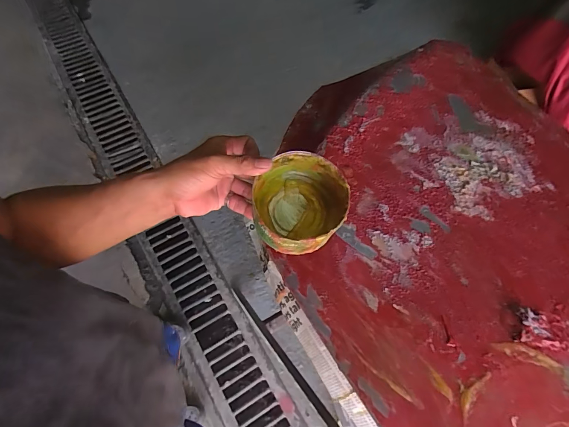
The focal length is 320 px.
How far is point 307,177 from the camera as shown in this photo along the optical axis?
40.8 centimetres

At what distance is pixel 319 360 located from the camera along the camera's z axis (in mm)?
485

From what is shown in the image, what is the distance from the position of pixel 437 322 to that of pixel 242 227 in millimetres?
1183

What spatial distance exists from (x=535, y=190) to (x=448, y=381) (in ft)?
1.29

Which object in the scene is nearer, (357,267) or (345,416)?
(357,267)

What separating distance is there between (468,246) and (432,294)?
10.3cm

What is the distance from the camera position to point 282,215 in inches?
15.44

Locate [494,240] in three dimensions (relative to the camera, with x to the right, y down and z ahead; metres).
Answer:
(0.317, 0.041, 0.521)

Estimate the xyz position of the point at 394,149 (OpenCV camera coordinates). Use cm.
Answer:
(19.8, -11.7, 61.0)

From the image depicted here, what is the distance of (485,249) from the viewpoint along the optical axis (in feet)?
1.67

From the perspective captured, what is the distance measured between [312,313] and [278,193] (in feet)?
0.59

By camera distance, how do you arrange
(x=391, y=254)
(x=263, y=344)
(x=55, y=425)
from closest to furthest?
(x=55, y=425)
(x=391, y=254)
(x=263, y=344)

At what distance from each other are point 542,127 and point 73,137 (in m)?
2.05

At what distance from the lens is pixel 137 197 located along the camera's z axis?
346 mm

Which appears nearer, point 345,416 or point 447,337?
point 447,337

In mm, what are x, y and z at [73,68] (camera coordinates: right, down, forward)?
(-1372, -938, 1988)

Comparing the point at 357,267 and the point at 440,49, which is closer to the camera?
the point at 357,267

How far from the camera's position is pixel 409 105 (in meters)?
0.68

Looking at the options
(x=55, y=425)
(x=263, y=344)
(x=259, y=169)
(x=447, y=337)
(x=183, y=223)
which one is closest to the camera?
(x=55, y=425)

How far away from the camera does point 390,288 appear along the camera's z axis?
46.6cm

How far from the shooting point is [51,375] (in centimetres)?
22.0

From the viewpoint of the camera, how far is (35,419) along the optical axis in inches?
7.72

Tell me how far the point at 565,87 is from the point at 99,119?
255.4 cm
